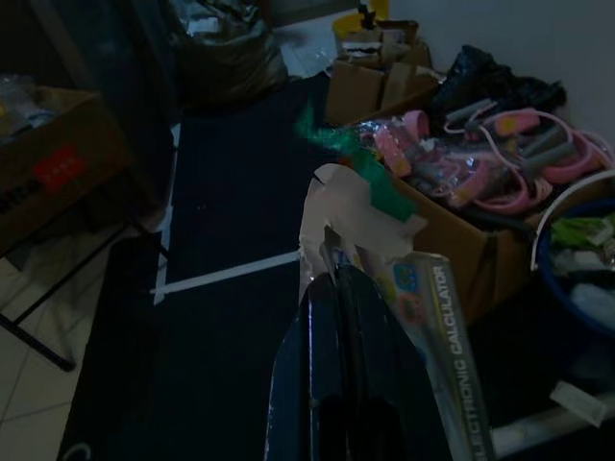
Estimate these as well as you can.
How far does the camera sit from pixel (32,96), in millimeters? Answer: roughly 918 mm
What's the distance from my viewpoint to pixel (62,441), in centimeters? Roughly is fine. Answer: roughly 85 cm
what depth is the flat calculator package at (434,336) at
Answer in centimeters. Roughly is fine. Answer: roughly 13 cm
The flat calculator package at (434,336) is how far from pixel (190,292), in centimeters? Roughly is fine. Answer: roughly 103 cm
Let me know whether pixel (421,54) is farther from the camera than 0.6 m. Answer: yes
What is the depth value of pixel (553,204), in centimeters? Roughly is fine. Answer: roughly 67 cm
